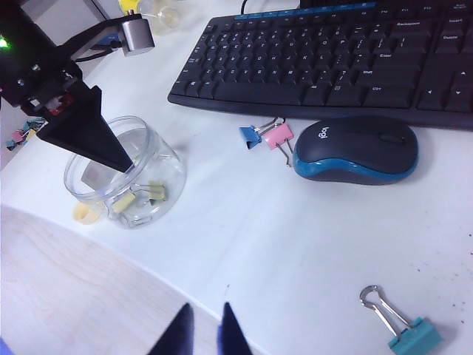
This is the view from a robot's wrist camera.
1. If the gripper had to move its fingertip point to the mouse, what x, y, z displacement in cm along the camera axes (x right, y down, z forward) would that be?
(9.7, -5.8, 16.2)
